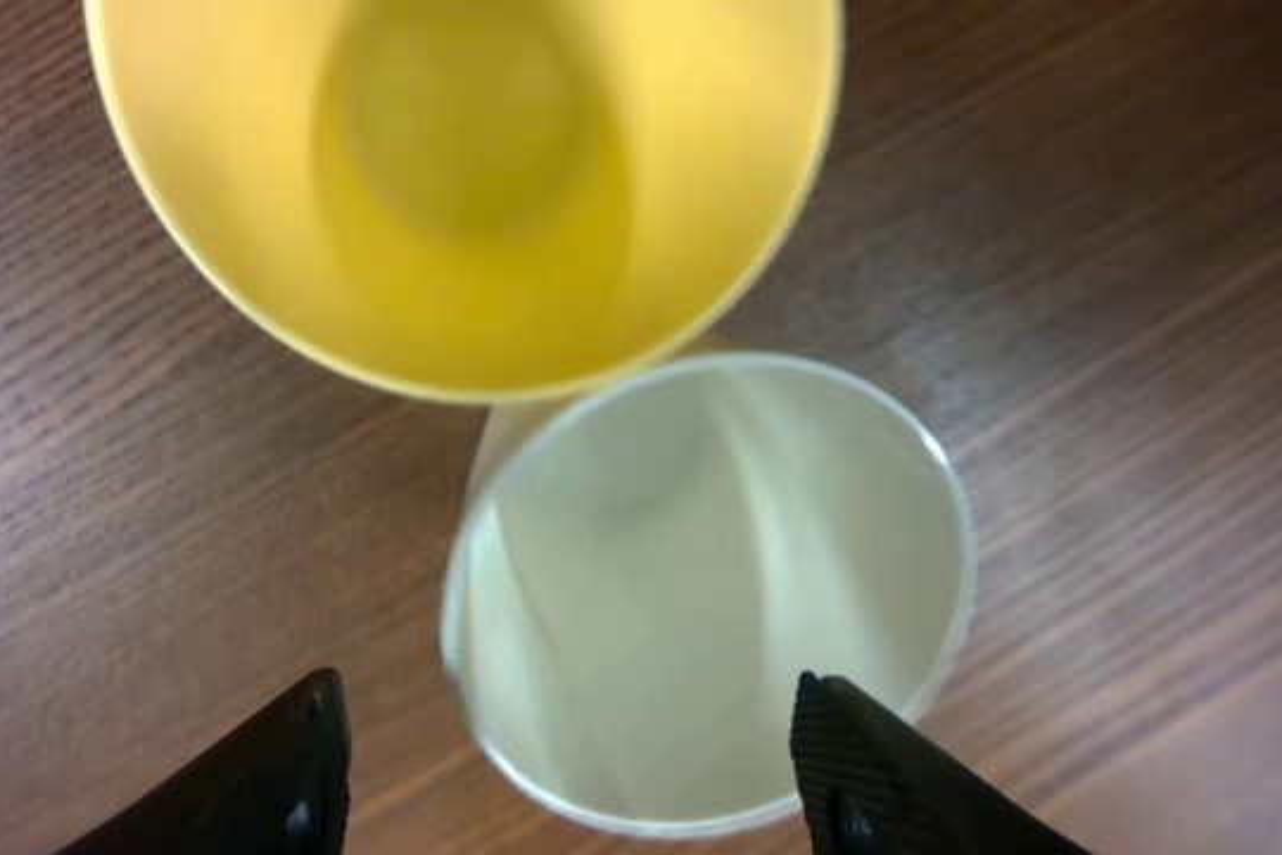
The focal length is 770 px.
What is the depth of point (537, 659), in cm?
14.0
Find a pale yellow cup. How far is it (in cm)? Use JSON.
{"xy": [480, 188], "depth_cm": 16.0}
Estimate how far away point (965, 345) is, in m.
0.197
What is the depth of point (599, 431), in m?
0.183
